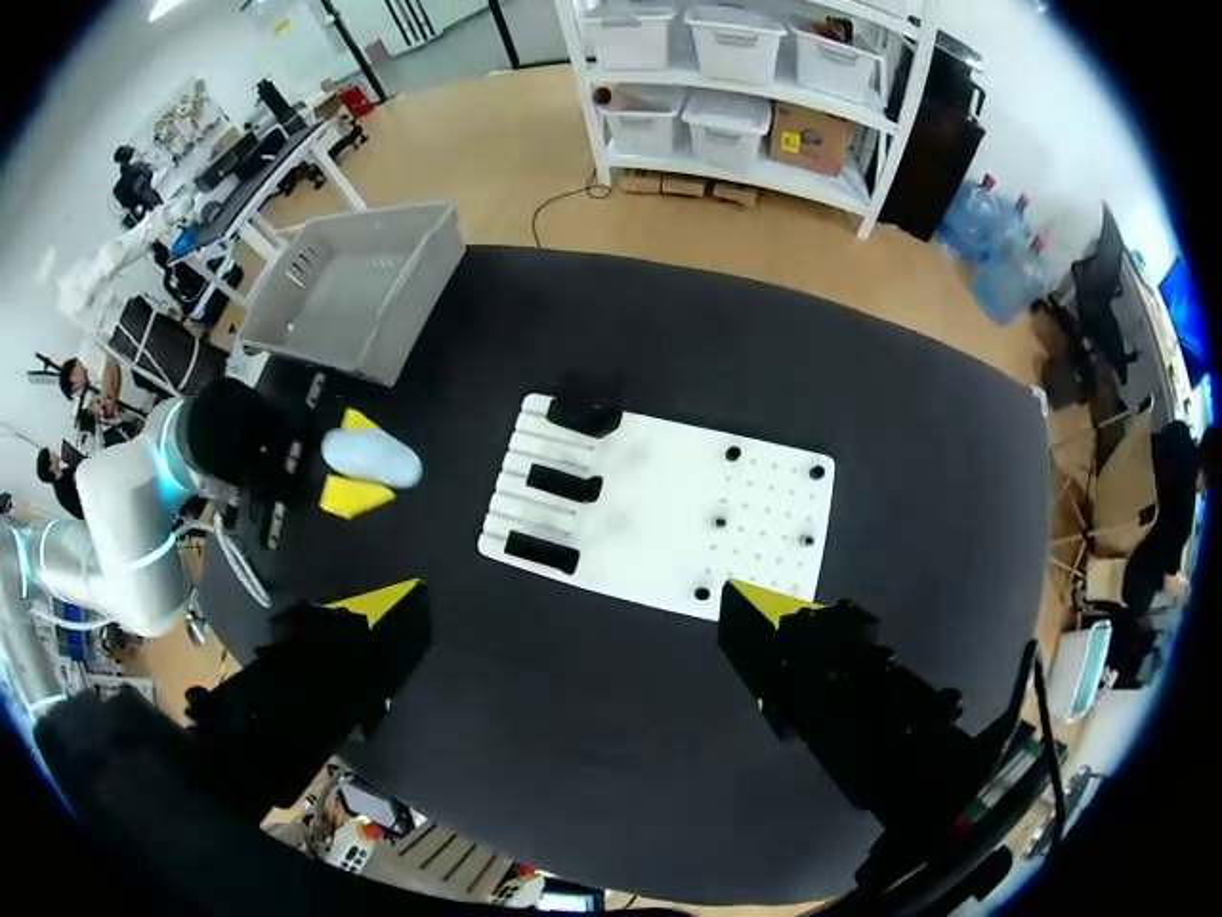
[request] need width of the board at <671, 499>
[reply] 15.9 centimetres
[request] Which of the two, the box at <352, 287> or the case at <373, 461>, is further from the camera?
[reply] The box
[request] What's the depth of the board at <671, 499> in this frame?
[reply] 33.3 centimetres
